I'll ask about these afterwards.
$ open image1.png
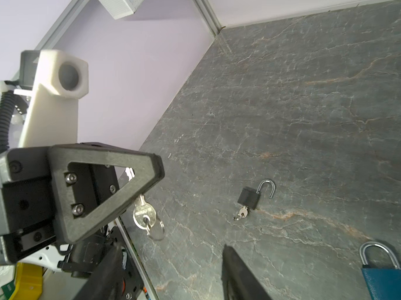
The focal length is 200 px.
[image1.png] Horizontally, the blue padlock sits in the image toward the right.
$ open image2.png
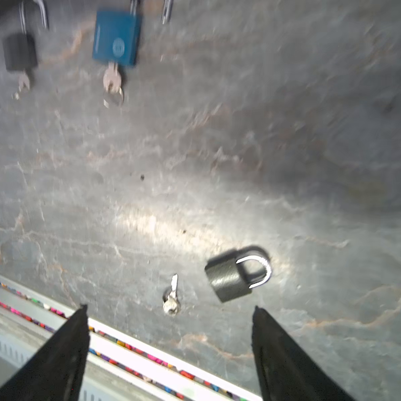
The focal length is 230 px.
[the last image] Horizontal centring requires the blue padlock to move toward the right.
